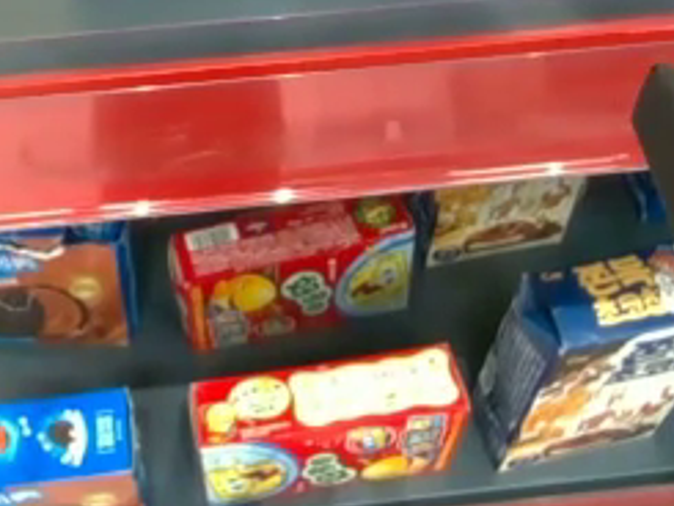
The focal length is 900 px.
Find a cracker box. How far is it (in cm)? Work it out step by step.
Location: (339, 422)
Edges: (198, 445), (467, 404)
Apparent span = √((467 - 198)² + (445 - 404)²) = 272 px
Physical span ≈ 14.2 cm
Distance = focal length × physical span / apparent span = 900 × 14.2 / 272 = 47.0 cm
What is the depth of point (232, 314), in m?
0.548
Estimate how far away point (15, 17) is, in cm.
22.7
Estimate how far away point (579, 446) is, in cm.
50.9
